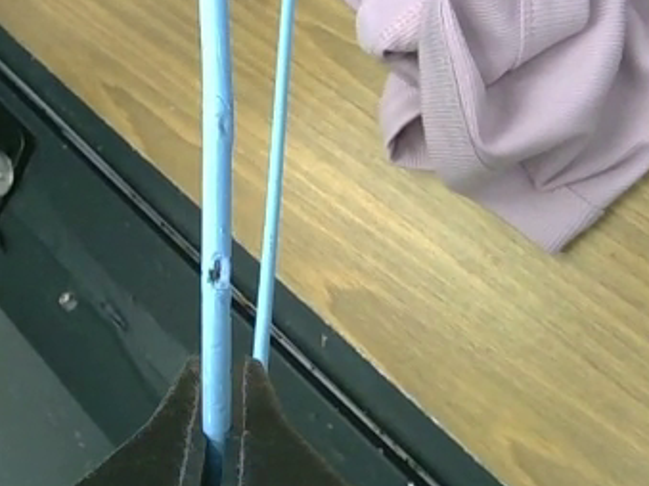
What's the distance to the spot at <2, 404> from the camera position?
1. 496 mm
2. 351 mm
1
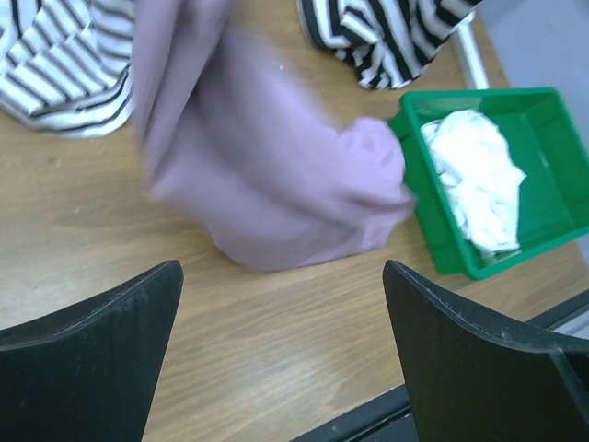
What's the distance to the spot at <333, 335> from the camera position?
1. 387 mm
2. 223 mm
1
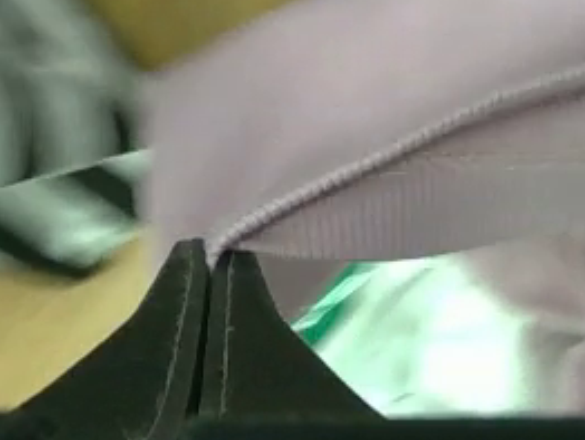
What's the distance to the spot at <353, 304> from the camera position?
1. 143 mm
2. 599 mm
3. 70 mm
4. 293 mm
4
